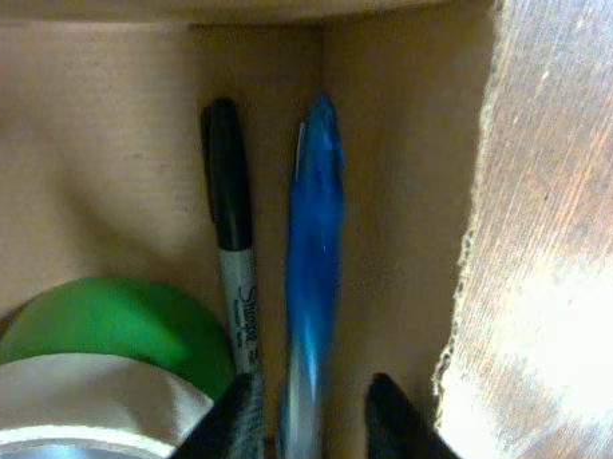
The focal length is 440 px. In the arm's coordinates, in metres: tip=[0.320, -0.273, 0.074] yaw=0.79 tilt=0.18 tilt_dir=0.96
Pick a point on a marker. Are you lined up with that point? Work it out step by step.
Marker: at (221, 129)
Where the gripper would land: (282, 241)
Gap right in the image ≈ -0.019 m
Gap up in the image ≈ 0.045 m
Image right, in the arm's axes = (cos(yaw), sin(yaw)) = (cos(0.79), sin(0.79)) = (0.704, 0.710)
Image up, in the arm's axes = (-sin(yaw), cos(yaw)) = (-0.710, 0.704)
Move = gap right * image right + gap up * image up = -0.019 * (0.704, 0.710) + 0.045 * (-0.710, 0.704) = (-0.045, 0.018) m
New position = tip + move = (0.320, -0.273) + (-0.045, 0.018) = (0.275, -0.255) m
Distance to move = sqrt((-0.045)^2 + 0.018^2) = 0.048 m
Lined up (within 0.02 m)? 0.048 >= 0.02, so no
